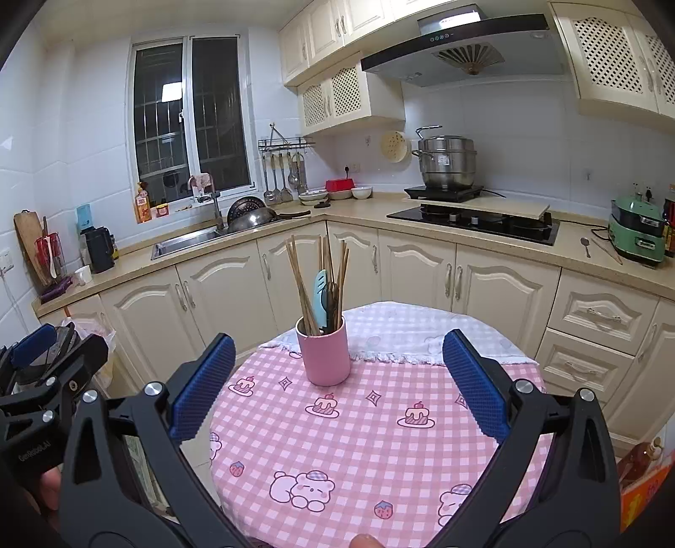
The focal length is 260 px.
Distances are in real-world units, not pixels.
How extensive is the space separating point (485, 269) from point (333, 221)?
0.855 meters

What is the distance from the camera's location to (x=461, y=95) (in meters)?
1.109

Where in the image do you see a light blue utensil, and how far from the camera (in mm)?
(318, 291), 442 mm

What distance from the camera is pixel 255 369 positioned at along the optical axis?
456mm

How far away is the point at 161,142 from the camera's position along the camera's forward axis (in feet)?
4.299

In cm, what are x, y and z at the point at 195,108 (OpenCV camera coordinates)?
(-100.1, -104.7, 137.7)

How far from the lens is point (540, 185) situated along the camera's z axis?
37.89 inches

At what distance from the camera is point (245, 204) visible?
148.9 centimetres

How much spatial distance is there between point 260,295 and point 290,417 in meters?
1.032

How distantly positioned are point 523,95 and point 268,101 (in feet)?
5.458

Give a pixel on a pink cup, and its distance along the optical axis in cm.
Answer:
[323,352], 38.0 cm

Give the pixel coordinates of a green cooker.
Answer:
(637, 232)

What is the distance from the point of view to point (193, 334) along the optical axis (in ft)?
3.654

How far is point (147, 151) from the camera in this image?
1.265 meters

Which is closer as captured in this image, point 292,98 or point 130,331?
point 130,331

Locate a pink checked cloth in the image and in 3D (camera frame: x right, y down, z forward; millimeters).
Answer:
[358, 443], at (26, 252, 293)

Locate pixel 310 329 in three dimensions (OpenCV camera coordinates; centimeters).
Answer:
(-5.0, 11.7, 42.7)

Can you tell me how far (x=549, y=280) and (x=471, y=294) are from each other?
0.313 meters

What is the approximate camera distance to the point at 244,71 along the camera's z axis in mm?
1469

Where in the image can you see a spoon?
[586,244]

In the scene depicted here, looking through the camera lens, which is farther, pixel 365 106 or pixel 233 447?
pixel 365 106

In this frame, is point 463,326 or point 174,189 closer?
point 463,326
